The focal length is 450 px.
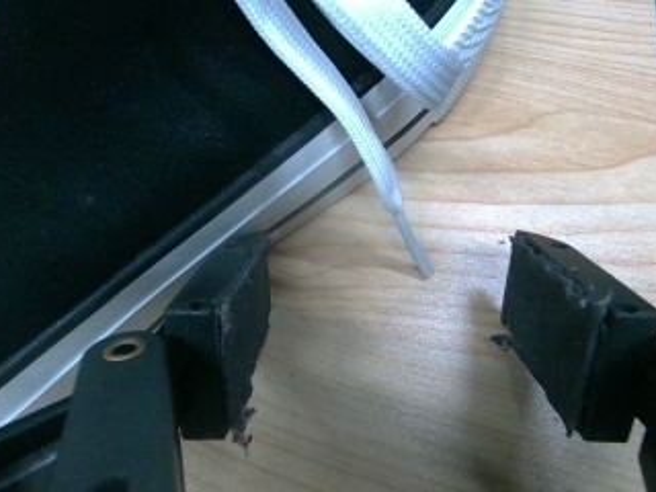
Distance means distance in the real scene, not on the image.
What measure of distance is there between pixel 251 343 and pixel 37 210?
0.136 feet

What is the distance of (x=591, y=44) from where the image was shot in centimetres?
15.6

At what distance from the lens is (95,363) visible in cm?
6.2

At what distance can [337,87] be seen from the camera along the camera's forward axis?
9.0 cm

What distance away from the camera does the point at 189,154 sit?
3.34 inches

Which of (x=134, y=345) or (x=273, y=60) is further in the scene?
(x=273, y=60)

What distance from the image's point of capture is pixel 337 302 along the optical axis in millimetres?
113

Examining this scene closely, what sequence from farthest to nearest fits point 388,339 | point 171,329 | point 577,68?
1. point 577,68
2. point 388,339
3. point 171,329

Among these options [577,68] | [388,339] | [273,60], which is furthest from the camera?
[577,68]

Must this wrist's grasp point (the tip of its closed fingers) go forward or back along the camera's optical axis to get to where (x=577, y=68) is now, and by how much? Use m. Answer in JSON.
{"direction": "forward", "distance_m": 0.038}

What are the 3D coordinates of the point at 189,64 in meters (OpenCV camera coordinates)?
(-0.024, -0.032, 0.079)

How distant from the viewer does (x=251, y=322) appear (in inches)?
3.14

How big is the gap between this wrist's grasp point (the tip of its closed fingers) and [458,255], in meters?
0.024

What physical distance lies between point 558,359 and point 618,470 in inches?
1.63

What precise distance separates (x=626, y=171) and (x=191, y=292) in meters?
0.128

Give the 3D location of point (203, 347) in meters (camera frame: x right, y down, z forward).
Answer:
(-0.018, 0.015, 0.067)

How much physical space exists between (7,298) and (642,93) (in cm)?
18.3

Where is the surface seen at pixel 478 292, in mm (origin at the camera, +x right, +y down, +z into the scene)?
(39, 12, 113)

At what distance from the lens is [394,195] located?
0.104 meters

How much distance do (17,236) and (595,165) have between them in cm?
14.4

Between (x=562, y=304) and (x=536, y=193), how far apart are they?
0.064m

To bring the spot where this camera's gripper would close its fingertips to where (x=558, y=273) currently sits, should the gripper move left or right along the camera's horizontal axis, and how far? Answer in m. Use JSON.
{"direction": "right", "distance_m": 0.026}

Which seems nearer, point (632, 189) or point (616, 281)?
point (616, 281)

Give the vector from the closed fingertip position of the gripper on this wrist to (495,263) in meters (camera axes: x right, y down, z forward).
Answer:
(0.032, -0.004, 0.004)

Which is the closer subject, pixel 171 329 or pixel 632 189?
pixel 171 329

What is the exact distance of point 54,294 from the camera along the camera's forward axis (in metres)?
0.082

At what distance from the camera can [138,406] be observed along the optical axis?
2.15 inches
